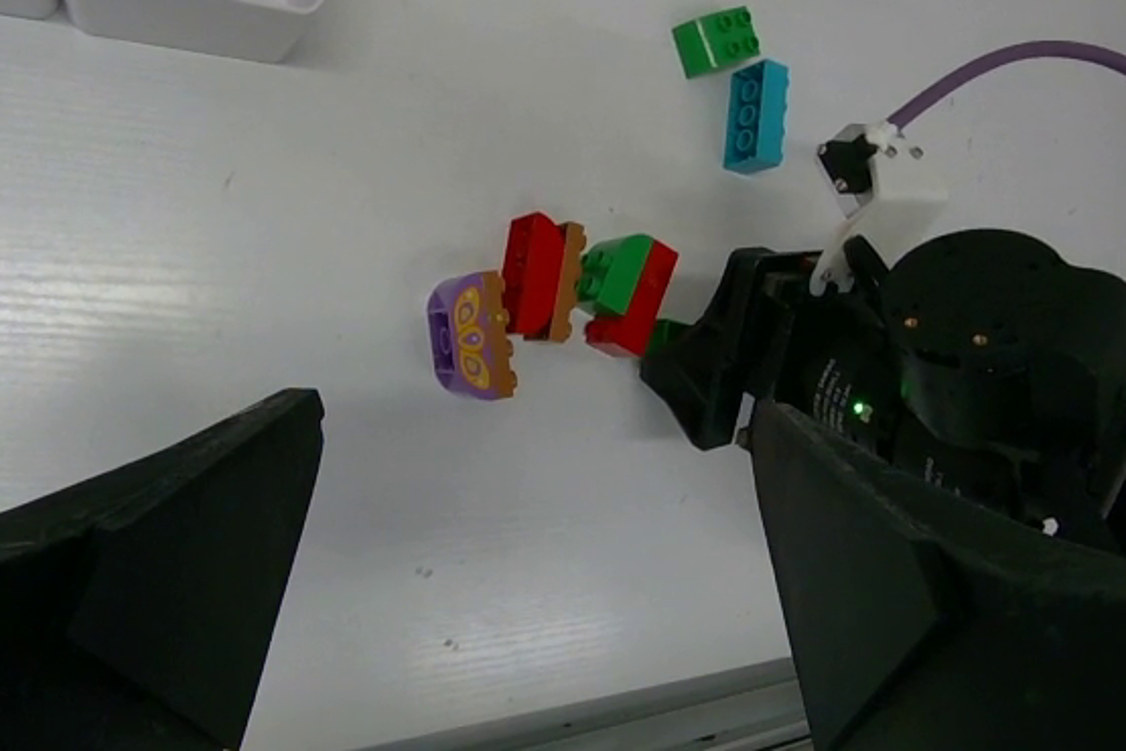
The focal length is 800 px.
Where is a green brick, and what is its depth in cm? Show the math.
Position in the image: (719, 39)
Edge pixels: (679, 53), (753, 30)
Apparent span = sqrt((753 - 679)^2 + (53 - 30)^2) = 77 px
Actual span: about 4.9 cm
Depth = focal length * actual span / apparent span = 800 * 4.9 / 77 = 50.9 cm
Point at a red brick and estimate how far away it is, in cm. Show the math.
Position in the image: (536, 272)
Edge pixels: (520, 333), (542, 213)
Apparent span = sqrt((542 - 520)^2 + (333 - 213)^2) = 122 px
Actual span: about 6.2 cm
Depth = focal length * actual span / apparent span = 800 * 6.2 / 122 = 40.7 cm
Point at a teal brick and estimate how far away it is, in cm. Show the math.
Position in the image: (755, 114)
Edge pixels: (750, 174), (763, 59)
Apparent span = sqrt((763 - 750)^2 + (174 - 59)^2) = 116 px
Actual span: about 7.0 cm
Depth = focal length * actual span / apparent span = 800 * 7.0 / 116 = 48.3 cm
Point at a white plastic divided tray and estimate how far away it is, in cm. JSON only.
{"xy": [189, 3], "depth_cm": 30.6}
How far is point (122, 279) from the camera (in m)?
0.343
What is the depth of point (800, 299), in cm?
34.9
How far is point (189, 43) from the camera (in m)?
0.349
